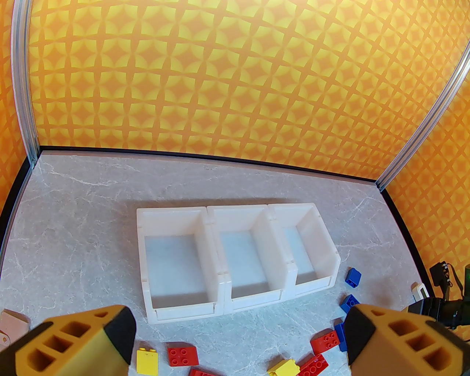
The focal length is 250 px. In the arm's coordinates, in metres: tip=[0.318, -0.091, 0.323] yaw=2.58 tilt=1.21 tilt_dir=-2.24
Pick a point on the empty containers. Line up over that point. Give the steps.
Empty containers: at (213, 235)
Going straight down, the gripper lands at: (168, 354)
Gap right in the picture: about 0.052 m
Gap up in the picture: about 0.191 m
Picture right, in the arm's axes = (cos(yaw), sin(yaw)) = (cos(2.58), sin(2.58)) = (-0.846, 0.533)
Picture up, in the arm's axes = (-sin(yaw), cos(yaw)) = (-0.533, -0.846)
Move = gap right * picture right + gap up * picture up = 0.052 * (-0.846, 0.533) + 0.191 * (-0.533, -0.846) = (-0.146, -0.134) m
Goal = tip + move = (0.318, -0.091) + (-0.146, -0.134) = (0.172, -0.225) m
Length of the move = sqrt((-0.146)^2 + (-0.134)^2) = 0.198 m
Lined up to begin with (within 0.02 m)? 0.198 >= 0.02, so no
